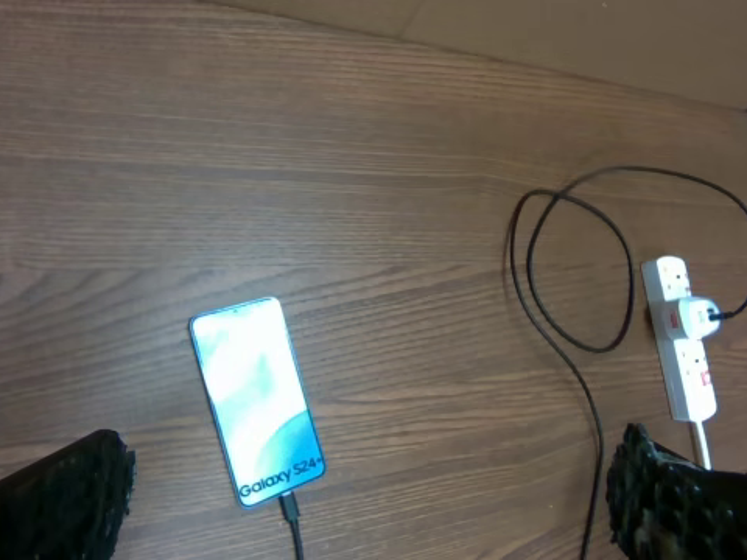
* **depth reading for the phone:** 0.418 metres
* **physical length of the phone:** 0.156 metres
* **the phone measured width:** 0.073 metres
